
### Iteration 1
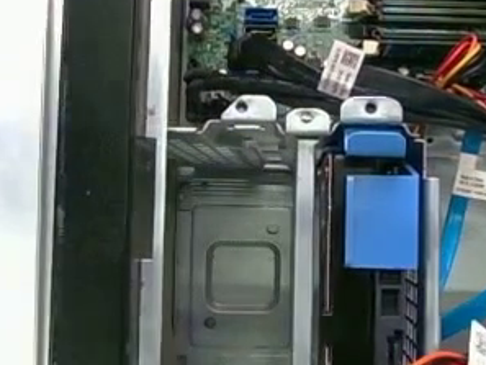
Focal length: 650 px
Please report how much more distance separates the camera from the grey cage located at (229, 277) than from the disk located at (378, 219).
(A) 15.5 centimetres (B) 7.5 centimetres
A
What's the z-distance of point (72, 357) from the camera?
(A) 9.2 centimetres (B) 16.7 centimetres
B

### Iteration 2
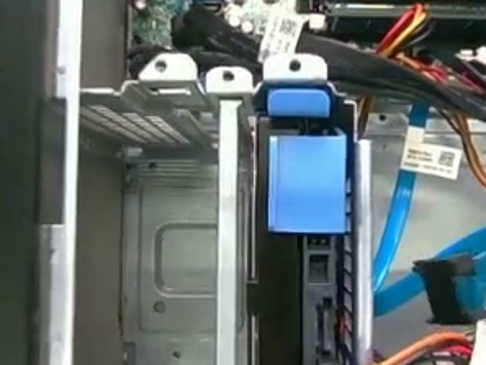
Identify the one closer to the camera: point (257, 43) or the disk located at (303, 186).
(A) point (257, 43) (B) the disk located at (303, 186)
B

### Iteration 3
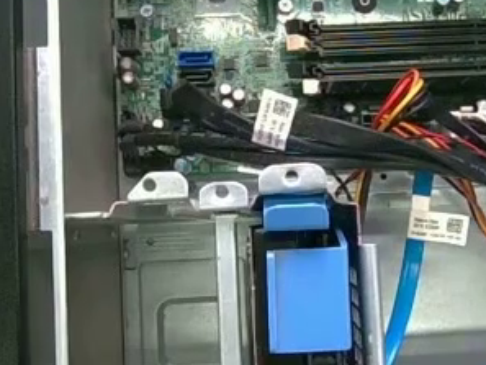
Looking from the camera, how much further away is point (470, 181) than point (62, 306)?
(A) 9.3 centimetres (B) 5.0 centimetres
A
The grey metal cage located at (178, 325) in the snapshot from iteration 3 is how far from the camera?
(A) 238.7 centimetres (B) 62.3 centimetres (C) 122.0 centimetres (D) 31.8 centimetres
D
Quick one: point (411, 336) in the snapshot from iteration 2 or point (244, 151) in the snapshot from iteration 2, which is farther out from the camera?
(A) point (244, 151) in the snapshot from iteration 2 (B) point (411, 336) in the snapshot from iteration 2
B
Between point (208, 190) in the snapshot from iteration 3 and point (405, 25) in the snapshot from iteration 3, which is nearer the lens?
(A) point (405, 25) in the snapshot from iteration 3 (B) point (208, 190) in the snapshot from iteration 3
B
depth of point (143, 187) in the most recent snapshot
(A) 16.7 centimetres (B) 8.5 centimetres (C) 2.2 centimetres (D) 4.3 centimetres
A
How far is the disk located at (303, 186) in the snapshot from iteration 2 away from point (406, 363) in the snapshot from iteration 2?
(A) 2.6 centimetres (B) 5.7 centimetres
B
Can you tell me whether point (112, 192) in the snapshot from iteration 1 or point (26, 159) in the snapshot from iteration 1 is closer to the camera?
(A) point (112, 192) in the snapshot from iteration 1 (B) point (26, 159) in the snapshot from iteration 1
A
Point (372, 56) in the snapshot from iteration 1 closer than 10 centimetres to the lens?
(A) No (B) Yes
A
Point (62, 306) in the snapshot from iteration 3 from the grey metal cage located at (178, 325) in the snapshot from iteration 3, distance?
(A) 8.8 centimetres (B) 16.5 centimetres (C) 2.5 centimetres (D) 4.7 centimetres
B
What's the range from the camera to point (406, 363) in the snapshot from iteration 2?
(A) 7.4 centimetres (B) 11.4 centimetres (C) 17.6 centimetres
C
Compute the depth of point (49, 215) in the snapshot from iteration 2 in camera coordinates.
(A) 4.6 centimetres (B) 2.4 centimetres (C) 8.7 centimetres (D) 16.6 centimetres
D
